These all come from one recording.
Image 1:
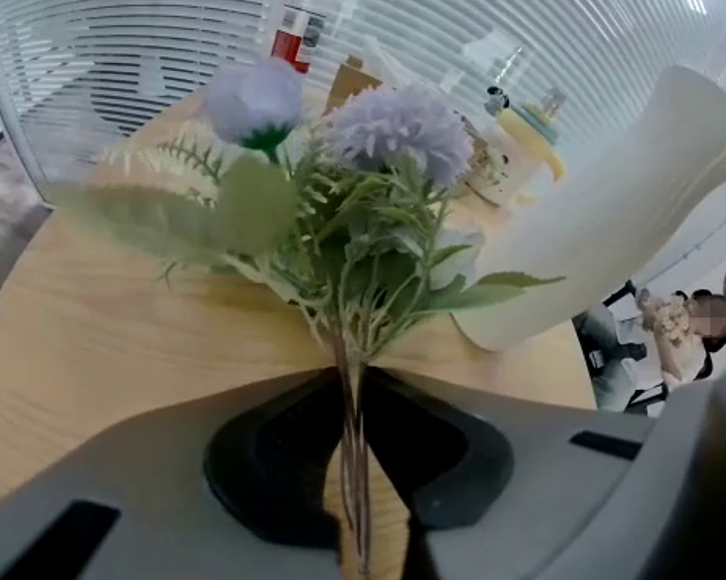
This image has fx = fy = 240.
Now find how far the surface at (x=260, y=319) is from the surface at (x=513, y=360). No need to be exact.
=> 22 centimetres.
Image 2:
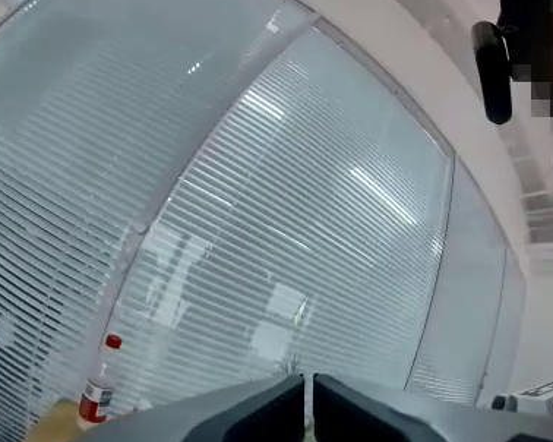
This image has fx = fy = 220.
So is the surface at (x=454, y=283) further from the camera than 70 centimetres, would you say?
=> Yes.
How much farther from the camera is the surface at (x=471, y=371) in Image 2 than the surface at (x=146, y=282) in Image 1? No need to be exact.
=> 74 centimetres.
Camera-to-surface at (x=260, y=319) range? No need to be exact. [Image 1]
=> 13 centimetres.
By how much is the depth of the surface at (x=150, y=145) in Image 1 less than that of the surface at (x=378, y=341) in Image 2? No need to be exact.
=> 52 centimetres.
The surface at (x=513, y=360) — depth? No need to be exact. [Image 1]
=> 21 centimetres.
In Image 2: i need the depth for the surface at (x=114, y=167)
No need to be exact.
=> 51 centimetres.
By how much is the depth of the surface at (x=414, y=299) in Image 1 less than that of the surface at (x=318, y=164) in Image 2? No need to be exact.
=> 61 centimetres.
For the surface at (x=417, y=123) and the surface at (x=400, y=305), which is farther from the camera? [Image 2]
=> The surface at (x=417, y=123).
